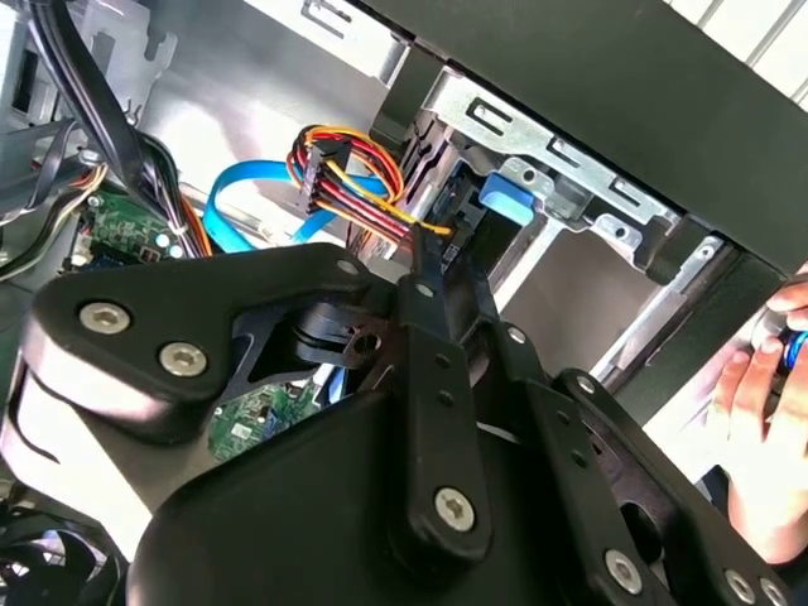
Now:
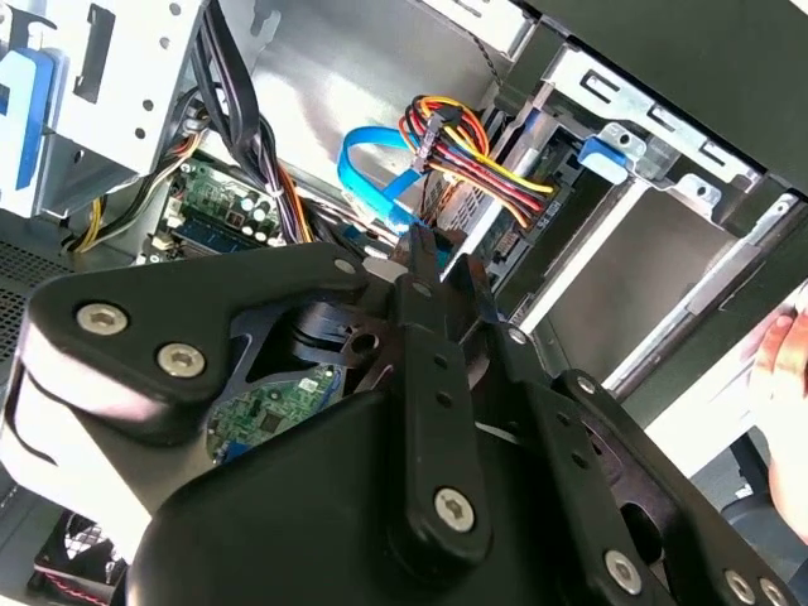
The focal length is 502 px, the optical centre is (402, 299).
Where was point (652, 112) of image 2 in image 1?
[552, 146]
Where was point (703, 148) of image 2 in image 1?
[614, 186]
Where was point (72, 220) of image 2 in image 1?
out of view
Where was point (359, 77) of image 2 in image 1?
[281, 105]
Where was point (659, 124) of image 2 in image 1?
[562, 159]
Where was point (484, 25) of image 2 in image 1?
[348, 47]
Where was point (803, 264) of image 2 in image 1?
[733, 314]
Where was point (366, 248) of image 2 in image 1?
hidden
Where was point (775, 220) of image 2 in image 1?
[701, 265]
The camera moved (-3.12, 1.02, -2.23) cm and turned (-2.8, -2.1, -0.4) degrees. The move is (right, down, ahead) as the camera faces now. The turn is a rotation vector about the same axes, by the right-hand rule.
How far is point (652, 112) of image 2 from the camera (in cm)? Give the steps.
Match in image 1: (552, 146)
Lens distortion: small
With the camera's turn undone = (552, 146) rotated by (2.8, 2.1, 0.4) degrees = (576, 118)
Parallax in x = 576 − 652 = -76 px
Pixels from centre = 576 − 402 = 174 px
Depth = (focal length × move right − pixels from centre × move ahead) ÷ parallax = (502 × (-3.12) − 174 × (-2.23)) ÷ (-76) = (-1566.24 − (-388.02)) ÷ (-76) = -1178.22 ÷ (-76) = 15.5 cm
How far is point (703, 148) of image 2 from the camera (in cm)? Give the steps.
Match in image 1: (614, 186)
Lens distortion: small
With the camera's turn undone = (614, 186) rotated by (2.8, 2.1, 0.4) degrees = (640, 159)
Parallax in x = 640 − 703 = -63 px
Pixels from centre = 640 − 402 = 238 px
Depth = (focal length × move right − pixels from centre × move ahead) ÷ parallax = (502 × (-3.12) − 238 × (-2.23)) ÷ (-63) = (-1566.24 − (-530.74)) ÷ (-63) = -1035.5 ÷ (-63) = 16.4 cm
